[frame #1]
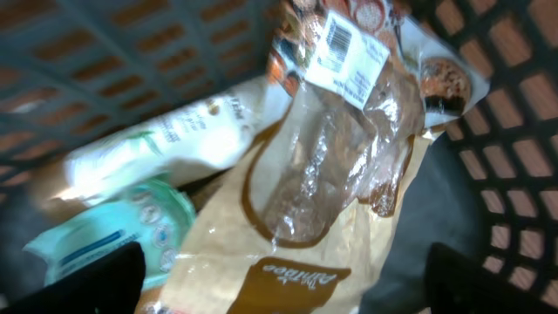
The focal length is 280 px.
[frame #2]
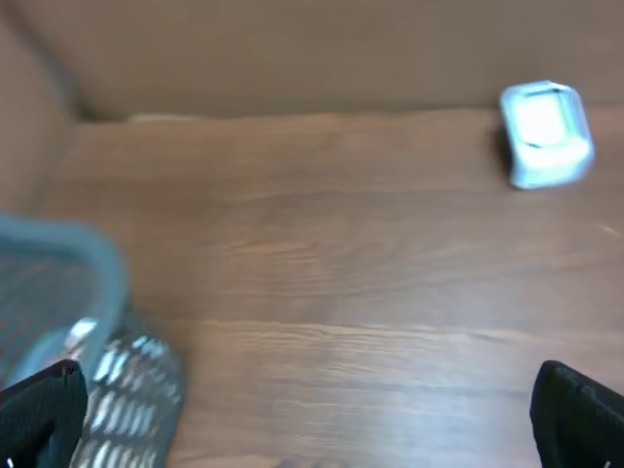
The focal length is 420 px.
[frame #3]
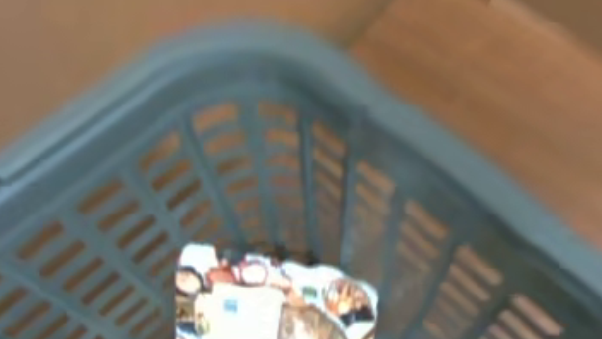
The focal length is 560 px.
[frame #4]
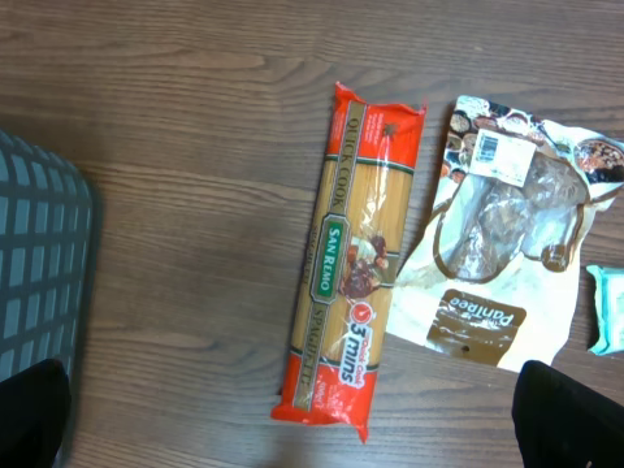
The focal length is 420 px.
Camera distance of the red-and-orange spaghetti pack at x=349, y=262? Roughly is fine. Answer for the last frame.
37cm
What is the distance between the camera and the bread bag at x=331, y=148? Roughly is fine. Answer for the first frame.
18cm
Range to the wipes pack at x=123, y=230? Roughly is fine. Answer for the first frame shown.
18cm
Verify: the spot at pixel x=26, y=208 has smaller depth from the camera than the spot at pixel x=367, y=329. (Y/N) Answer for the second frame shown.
N
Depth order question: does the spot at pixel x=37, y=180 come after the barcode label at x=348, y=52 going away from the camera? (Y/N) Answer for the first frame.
Y
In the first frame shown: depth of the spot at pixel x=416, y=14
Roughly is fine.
19cm
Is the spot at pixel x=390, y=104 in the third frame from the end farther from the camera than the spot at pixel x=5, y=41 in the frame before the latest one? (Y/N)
Y
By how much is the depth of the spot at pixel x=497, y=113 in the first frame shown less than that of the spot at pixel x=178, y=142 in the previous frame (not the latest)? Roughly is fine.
12cm
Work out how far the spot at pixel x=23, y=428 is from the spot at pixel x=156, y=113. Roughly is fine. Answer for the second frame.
84cm
